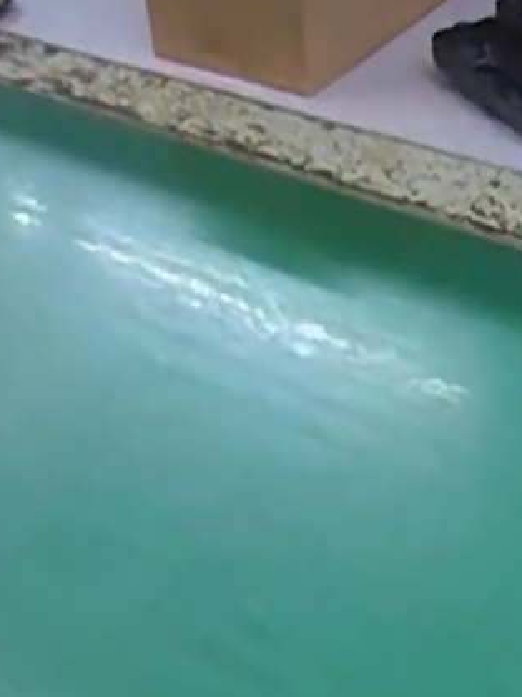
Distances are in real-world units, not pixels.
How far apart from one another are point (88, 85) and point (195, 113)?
80 mm

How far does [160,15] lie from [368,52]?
128mm

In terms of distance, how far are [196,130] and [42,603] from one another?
42.6cm

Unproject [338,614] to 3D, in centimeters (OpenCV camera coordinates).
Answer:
(5.9, 19.7, 78.0)

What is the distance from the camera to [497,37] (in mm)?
582

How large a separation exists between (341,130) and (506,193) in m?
0.11

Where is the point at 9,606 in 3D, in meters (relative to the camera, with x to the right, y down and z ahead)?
(-0.186, 0.190, 0.795)

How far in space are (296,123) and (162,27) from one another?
138 millimetres

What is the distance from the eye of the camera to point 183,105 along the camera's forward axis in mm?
556

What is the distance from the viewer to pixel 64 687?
0.82 meters

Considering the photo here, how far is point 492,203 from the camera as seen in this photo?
18.00 inches

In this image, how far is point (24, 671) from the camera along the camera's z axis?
0.81 metres

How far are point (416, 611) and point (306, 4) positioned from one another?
439 millimetres

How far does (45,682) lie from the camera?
0.82 m

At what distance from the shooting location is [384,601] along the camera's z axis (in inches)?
29.19

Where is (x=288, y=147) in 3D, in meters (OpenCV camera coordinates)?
(0.014, -0.103, 0.518)

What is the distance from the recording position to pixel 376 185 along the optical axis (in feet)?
1.59

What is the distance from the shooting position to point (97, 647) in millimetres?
820
